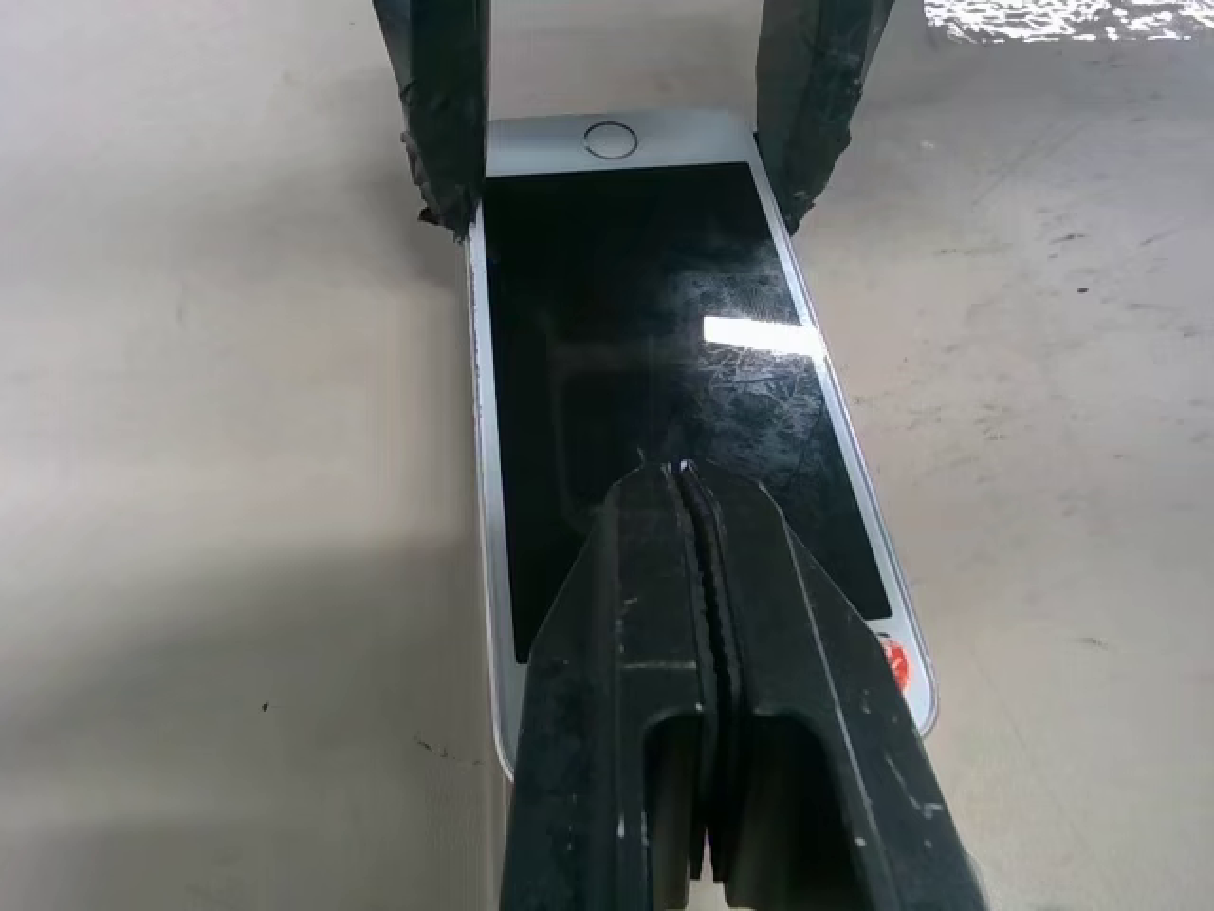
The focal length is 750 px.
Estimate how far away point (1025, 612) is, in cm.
10.5
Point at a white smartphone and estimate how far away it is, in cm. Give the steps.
Pixel: (647, 327)
Opposite edges: (478, 450), (846, 413)
Apparent size = √((846 − 478)² + (450 − 413)²) = 370 px
True size ≈ 5.5 cm
Depth = focal length × true size / apparent size = 750 × 5.5 / 370 = 11.1 cm
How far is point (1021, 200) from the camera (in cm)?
14.3
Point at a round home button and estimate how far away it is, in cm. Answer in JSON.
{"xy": [609, 141], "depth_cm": 13.6}
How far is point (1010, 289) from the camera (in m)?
0.13
